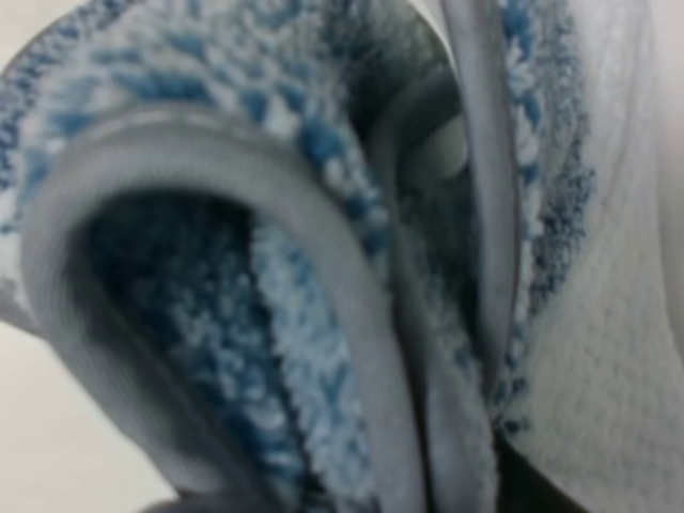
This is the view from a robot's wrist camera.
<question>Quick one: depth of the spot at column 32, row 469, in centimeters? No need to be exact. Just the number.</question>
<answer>21</answer>
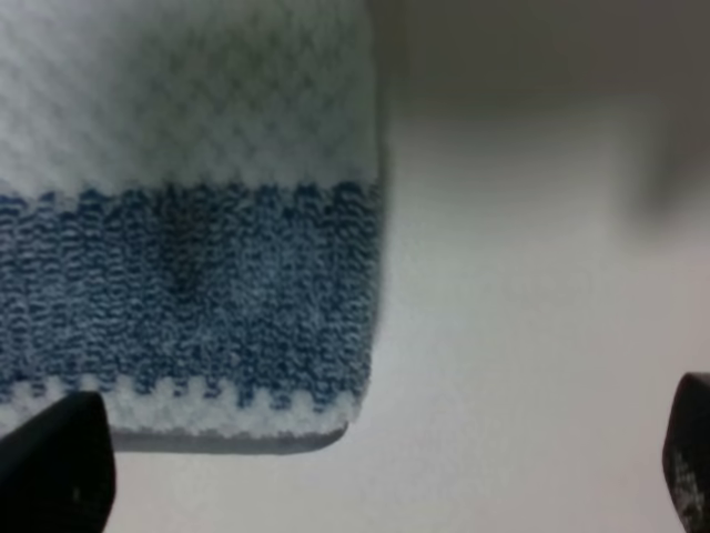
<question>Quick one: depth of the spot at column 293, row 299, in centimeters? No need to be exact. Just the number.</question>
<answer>15</answer>
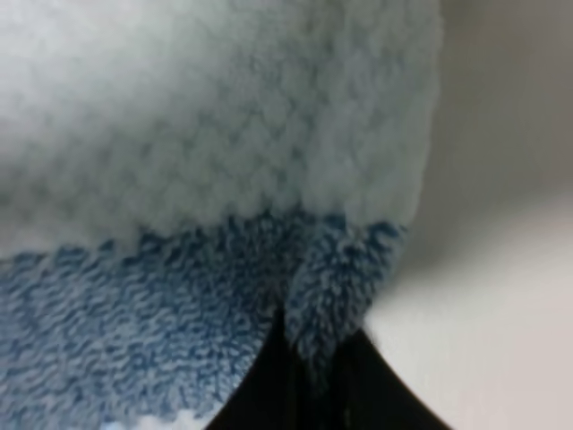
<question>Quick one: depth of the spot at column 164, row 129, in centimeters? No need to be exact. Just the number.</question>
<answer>11</answer>
